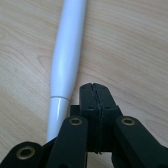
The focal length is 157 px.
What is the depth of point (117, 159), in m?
0.073
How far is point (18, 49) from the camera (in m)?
0.168
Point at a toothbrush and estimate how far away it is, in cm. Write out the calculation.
Location: (66, 61)
Edges: (51, 69), (77, 72)
Apparent size = √((77 - 51)² + (72 - 69)²) = 26 px
Actual size ≈ 2.4 cm
Distance = focal length × actual size / apparent size = 157 × 2.4 / 26 = 14.5 cm
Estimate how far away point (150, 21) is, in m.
0.169
